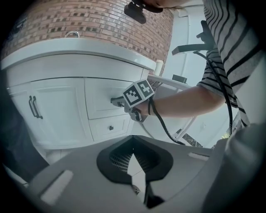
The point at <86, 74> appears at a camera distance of 20 cm.
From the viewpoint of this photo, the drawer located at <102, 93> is 28 cm away.
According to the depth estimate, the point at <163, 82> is 58 cm from the camera.
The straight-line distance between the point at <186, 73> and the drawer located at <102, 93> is 117 cm.
